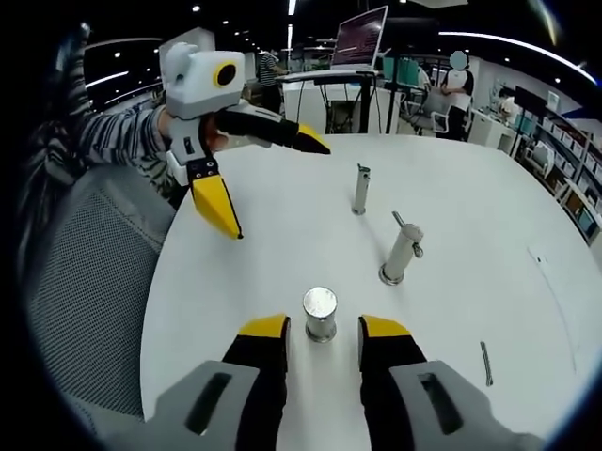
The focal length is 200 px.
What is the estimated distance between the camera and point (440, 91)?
175.0 centimetres

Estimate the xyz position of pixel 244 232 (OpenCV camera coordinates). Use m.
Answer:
(-0.086, 0.003, 0.238)

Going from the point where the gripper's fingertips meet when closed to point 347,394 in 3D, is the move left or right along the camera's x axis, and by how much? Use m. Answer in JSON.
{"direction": "right", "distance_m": 0.023}

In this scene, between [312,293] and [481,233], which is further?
[481,233]

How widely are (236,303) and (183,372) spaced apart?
0.092 meters

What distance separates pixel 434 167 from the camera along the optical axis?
0.355 metres

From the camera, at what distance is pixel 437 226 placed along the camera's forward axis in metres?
0.234

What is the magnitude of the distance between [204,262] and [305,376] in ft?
0.536

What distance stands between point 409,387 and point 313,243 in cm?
18.5

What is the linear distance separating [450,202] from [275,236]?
279mm

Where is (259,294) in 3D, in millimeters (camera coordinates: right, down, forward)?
(-52, 62, 179)

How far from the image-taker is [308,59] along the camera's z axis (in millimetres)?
3001

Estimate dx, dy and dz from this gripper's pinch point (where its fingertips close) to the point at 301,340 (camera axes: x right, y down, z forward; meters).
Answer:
(-0.014, 0.030, 0.022)

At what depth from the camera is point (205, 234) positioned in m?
0.238

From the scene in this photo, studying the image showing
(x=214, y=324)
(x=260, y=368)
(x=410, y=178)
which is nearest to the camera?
(x=260, y=368)

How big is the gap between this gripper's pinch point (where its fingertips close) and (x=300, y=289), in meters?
0.060

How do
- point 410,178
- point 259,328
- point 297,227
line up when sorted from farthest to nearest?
point 410,178 → point 297,227 → point 259,328

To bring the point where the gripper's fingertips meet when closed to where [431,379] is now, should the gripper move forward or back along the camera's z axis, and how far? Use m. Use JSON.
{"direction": "back", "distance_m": 0.081}

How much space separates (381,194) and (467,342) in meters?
0.231

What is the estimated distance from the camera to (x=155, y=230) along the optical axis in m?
0.239

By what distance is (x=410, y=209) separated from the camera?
260mm

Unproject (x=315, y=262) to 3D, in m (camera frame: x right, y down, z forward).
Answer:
(0.003, 0.033, 0.204)

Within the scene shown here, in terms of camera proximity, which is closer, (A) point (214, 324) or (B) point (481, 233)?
(A) point (214, 324)

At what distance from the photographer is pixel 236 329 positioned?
0.153 metres

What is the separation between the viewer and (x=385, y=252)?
21.0 cm

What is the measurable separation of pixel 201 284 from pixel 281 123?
19.8 centimetres

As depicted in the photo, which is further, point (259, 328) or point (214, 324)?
point (214, 324)
